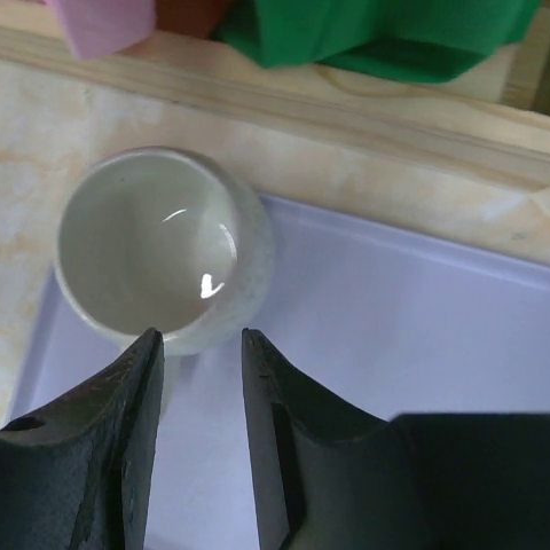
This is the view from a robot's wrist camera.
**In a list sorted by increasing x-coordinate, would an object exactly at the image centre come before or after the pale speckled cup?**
after

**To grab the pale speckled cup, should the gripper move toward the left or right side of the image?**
left

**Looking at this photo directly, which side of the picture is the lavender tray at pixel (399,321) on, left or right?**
right

